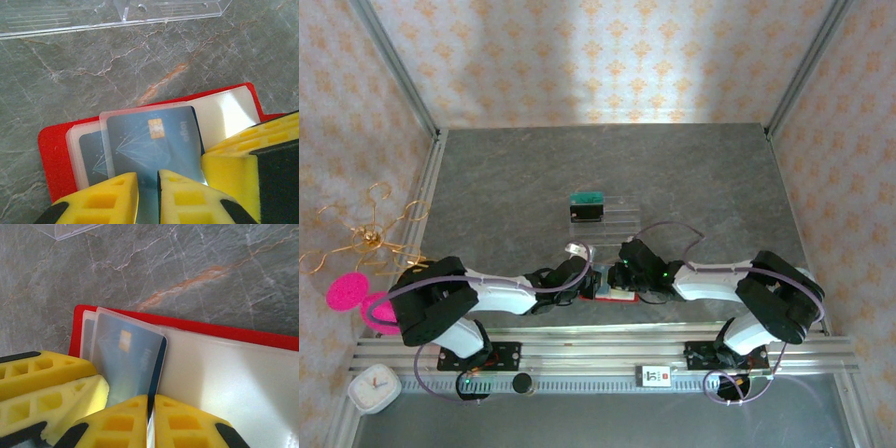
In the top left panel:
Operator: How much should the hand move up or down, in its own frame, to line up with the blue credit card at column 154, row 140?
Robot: From the hand camera's perspective, the blue credit card at column 154, row 140 is offset from the gripper centerline by 1.3cm up.
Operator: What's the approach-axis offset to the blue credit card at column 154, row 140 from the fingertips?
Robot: Depth-wise, along the approach, the blue credit card at column 154, row 140 lies in front of the fingers by 1.7cm.
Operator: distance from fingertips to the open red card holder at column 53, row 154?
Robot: The straight-line distance between the gripper tips and the open red card holder at column 53, row 154 is 4.9cm.
